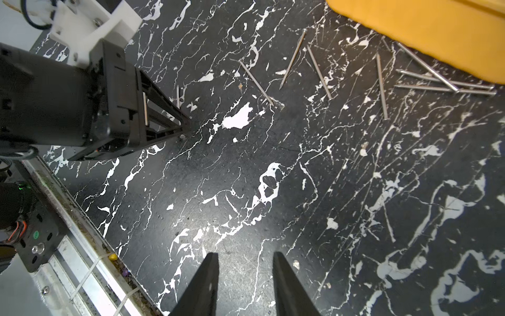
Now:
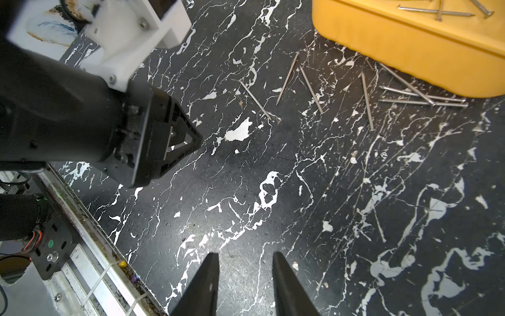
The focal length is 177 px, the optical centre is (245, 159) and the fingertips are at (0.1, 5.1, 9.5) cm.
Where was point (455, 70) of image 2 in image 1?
[484, 51]
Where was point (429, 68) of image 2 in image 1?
[454, 49]
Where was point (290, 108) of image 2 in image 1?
[295, 93]
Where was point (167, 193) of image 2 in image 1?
[159, 184]
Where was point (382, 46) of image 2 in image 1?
[403, 22]
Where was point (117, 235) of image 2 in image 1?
[106, 227]
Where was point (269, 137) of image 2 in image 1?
[271, 125]
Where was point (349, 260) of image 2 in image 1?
[354, 260]
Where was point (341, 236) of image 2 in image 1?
[347, 235]
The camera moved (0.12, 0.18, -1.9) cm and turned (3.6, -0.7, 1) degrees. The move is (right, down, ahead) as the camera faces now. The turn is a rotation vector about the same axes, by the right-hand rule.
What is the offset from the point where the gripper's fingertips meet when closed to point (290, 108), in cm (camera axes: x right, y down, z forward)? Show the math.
Same point in image 1: (295, 93)
Lens distortion: small
With the camera's turn undone = (295, 93) rotated by (-3.6, 0.7, -1) degrees = (295, 104)
Disparity in x = 295 - 290 = 5 px, too small to triangulate
Depth ≈ 23.0 cm
Right of the camera ≈ 5.9 cm
Down from the camera ≈ -6.2 cm
From the fingertips = (right, down, depth) - fingertips = (5.9, -6.2, 23.0) - (0.1, 5.1, 9.5) = (5.8, -11.3, 13.5) cm
Between the fingers? no
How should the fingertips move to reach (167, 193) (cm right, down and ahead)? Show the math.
Same point in image 1: (159, 184)
Lens distortion: small
With the camera's turn undone = (159, 184) rotated by (-3.6, 0.7, -1) degrees = (161, 197)
Disparity in x = 161 - 167 = -6 px, too small to triangulate
Depth ≈ 24.4 cm
Right of the camera ≈ -10.7 cm
Down from the camera ≈ 4.4 cm
From the fingertips = (right, down, depth) - fingertips = (-10.7, 4.4, 24.4) - (0.1, 5.1, 9.5) = (-10.8, -0.7, 14.9) cm
Between the fingers? no
